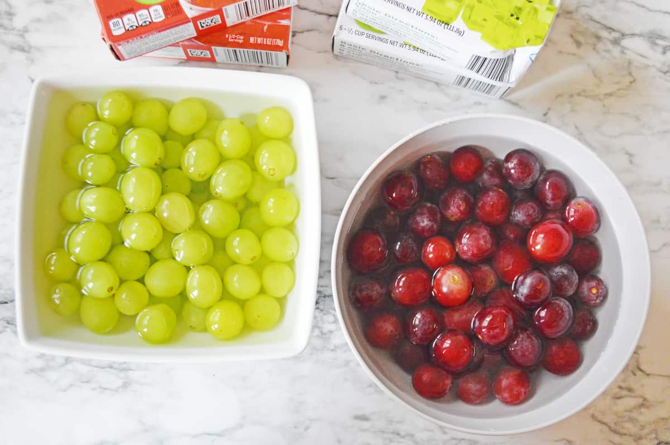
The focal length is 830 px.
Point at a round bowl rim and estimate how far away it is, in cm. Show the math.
Pixel: (641, 295)
Edge pixels: (346, 201), (636, 343)
Size in the image = sqrt((636 - 346)^2 + (343 - 201)^2) = 323 px
Real size: about 16.5 cm
Distance from the camera = focal length * real size / size in the image = 830 * 16.5 / 323 = 42.4 cm
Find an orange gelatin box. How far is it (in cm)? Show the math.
Pixel: (240, 43)
Edge pixels: (147, 54), (290, 36)
Size in the image = sqrt((290 - 147)^2 + (54 - 36)^2) = 144 px
Real size: about 8.3 cm
Distance from the camera = focal length * real size / size in the image = 830 * 8.3 / 144 = 47.8 cm
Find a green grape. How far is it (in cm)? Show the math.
Pixel: (101, 204)
Edge pixels: (79, 198), (124, 211)
Size in the image = sqrt((124 - 79)^2 + (211 - 198)^2) = 47 px
Real size: about 2.6 cm
Distance from the camera = focal length * real size / size in the image = 830 * 2.6 / 47 = 45.9 cm
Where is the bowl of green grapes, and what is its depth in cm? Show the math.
Pixel: (168, 214)
Edge pixels: (19, 257), (319, 174)
Size in the image = sqrt((319 - 19)^2 + (257 - 174)^2) = 311 px
Real size: about 17.4 cm
Distance from the camera = focal length * real size / size in the image = 830 * 17.4 / 311 = 46.4 cm
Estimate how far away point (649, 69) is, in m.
0.52
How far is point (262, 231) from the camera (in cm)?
48.0
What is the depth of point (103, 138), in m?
0.46
